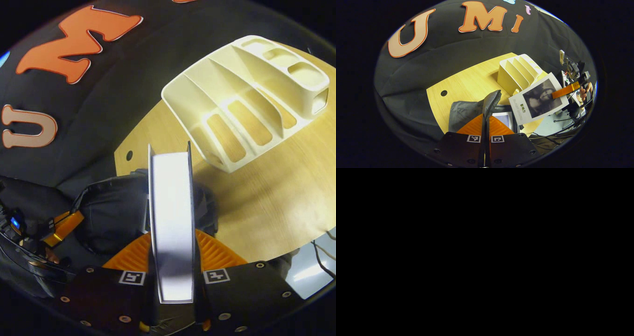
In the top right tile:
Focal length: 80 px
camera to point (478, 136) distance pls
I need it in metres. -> About 0.066 metres.
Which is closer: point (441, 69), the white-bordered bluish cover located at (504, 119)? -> The white-bordered bluish cover located at (504, 119) sits closer.
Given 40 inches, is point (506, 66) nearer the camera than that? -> Yep
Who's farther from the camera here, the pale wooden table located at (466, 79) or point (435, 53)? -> The more distant is the pale wooden table located at (466, 79).
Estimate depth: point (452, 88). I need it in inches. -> 21.8 inches, roughly.
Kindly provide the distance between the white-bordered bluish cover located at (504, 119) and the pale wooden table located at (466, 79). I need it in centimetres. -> Just about 45.5 centimetres.
